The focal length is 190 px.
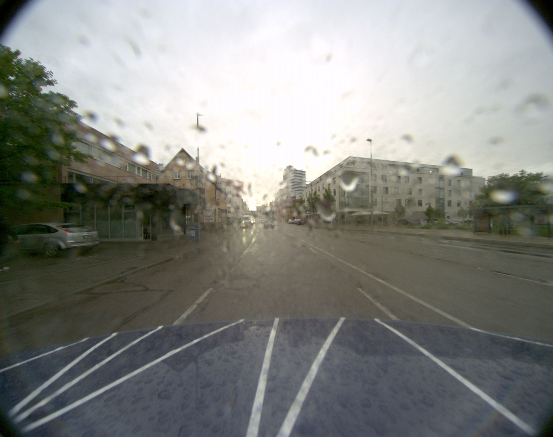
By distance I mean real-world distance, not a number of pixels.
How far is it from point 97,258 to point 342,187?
45572 mm

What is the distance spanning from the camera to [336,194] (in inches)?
1960

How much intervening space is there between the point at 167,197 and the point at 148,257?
297 inches

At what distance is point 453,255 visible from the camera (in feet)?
26.7

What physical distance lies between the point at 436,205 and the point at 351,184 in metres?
26.7

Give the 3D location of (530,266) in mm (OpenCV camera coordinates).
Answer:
(7990, 1456, 6123)

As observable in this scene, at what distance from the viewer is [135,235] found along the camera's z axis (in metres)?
15.0

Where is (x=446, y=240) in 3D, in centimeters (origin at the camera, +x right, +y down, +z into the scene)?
(1134, 134, 1305)

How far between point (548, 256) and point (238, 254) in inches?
497

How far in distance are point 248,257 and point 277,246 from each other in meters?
3.27

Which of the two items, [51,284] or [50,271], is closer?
[51,284]

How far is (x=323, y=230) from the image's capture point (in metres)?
29.2

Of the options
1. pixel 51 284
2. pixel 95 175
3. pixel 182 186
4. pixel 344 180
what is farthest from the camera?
pixel 344 180

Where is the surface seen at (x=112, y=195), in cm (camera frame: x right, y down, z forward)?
(-1206, -179, 1416)

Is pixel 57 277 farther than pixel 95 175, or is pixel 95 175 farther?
pixel 95 175

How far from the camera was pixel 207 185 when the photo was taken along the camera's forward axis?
1212 inches

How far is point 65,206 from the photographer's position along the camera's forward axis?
1171 cm

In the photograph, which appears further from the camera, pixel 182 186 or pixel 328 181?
pixel 328 181

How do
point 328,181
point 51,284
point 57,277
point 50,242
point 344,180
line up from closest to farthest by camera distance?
point 51,284 < point 57,277 < point 50,242 < point 344,180 < point 328,181

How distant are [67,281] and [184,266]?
3.21m

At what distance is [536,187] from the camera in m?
17.4

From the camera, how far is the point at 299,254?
9.58 m

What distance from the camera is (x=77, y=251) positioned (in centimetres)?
880
